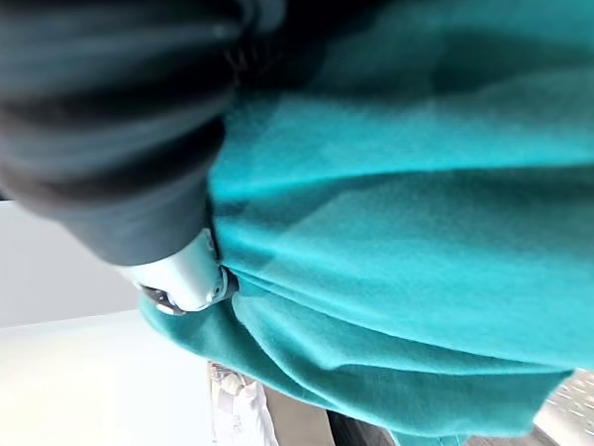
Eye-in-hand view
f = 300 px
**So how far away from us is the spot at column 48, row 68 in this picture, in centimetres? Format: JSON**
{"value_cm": 4.4}

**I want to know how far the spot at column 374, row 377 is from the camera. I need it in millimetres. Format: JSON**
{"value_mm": 114}

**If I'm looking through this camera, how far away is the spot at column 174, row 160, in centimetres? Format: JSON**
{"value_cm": 6.5}

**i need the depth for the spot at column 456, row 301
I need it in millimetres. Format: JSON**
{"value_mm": 78}

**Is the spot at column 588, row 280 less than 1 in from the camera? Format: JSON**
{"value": false}

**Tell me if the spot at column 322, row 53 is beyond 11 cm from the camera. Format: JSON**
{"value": false}

